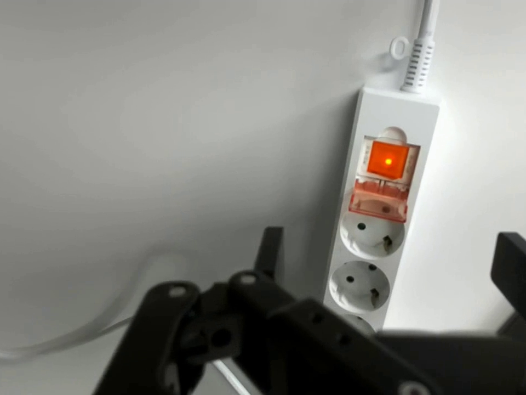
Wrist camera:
| the main adapter switch seen at (x=390, y=154) width across | 22 mm |
| depth to the main adapter switch seen at (x=390, y=154) | 236 mm |
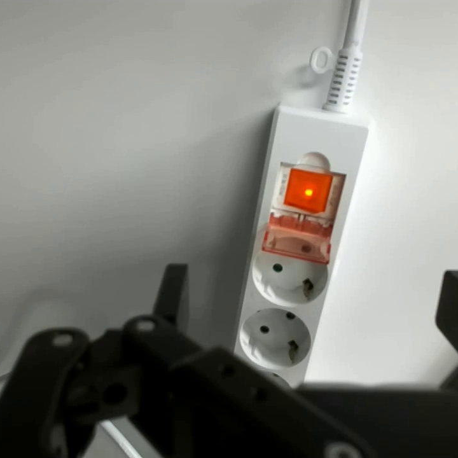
| depth to the main adapter switch seen at (x=309, y=183) | 234 mm |
